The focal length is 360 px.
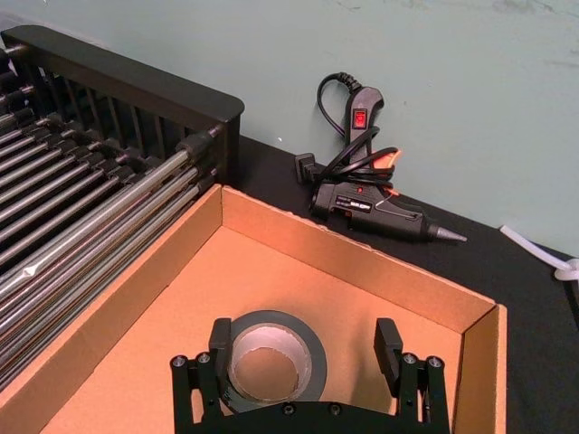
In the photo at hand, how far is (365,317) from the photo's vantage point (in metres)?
0.236

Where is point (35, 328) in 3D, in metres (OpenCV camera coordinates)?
(-0.116, 0.048, 0.159)

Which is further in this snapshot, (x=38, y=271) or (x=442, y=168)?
(x=442, y=168)

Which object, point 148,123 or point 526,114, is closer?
point 526,114

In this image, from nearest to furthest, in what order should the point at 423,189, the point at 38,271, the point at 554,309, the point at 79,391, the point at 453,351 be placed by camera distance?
the point at 38,271, the point at 79,391, the point at 453,351, the point at 554,309, the point at 423,189

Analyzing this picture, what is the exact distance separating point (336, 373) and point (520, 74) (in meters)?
0.225

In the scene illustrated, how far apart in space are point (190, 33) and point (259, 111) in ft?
0.305

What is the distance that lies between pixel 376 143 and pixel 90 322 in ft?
0.820

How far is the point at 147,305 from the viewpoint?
0.220 metres

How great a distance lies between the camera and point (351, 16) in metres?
0.256

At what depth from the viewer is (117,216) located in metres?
0.178

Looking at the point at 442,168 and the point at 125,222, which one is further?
the point at 442,168

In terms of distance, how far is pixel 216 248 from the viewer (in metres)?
0.261

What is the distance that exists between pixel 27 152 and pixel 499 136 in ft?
1.231

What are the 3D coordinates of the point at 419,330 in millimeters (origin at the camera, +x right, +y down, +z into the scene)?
(84, 71, 234)

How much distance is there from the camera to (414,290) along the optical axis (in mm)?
230

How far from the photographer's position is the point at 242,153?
353mm

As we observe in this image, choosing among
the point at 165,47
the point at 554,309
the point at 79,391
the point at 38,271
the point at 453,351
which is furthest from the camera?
the point at 165,47

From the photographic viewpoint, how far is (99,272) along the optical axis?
184 millimetres

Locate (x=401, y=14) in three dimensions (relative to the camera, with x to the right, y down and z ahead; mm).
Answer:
(75, -142, 241)

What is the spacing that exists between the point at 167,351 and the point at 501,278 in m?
0.246

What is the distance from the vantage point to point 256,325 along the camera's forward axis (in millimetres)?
194
